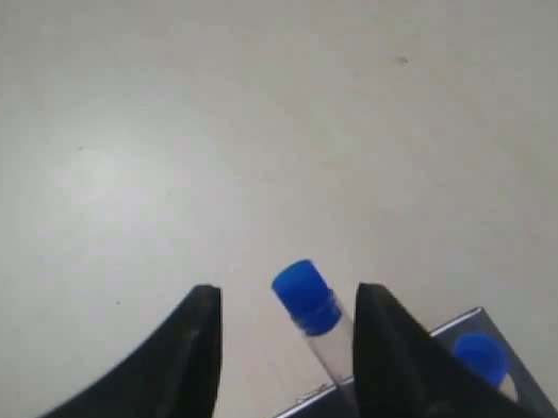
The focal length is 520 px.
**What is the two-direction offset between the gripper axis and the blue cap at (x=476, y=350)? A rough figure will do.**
right by 42 millimeters, then down by 4 millimeters

